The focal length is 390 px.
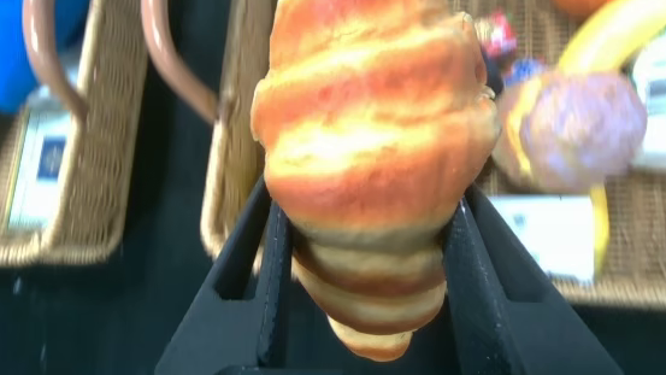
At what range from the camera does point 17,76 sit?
0.270 meters

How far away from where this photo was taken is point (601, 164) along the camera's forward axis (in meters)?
0.197

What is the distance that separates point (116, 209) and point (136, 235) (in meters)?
0.025

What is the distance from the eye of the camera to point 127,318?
0.958 ft

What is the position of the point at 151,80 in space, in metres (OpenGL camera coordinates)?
(-0.153, 0.090, -0.330)

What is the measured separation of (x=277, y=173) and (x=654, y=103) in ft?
0.847

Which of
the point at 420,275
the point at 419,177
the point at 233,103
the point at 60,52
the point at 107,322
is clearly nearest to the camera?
the point at 419,177

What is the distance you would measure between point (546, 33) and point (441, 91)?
0.266m

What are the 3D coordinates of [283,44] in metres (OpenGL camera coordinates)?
(-0.013, 0.037, -0.102)

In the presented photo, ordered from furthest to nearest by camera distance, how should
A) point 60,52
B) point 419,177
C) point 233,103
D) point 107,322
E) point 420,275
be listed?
point 107,322 > point 60,52 > point 233,103 > point 420,275 > point 419,177

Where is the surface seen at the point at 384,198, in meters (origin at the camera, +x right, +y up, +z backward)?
(0.012, -0.003, -0.092)

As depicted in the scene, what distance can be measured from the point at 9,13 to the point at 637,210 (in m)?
0.435

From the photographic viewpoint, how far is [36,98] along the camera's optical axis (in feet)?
0.960

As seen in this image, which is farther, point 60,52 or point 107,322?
point 107,322

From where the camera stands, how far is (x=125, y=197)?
1.007 ft

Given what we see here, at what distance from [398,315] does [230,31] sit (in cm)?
20.8

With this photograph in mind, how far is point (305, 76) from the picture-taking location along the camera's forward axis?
0.095 meters

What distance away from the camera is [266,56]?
30.7 cm

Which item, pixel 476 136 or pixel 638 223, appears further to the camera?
pixel 638 223

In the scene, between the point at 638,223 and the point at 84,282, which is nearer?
the point at 638,223

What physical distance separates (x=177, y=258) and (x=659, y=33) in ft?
1.181

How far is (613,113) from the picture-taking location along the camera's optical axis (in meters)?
0.191

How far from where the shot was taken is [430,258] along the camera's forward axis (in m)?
0.110
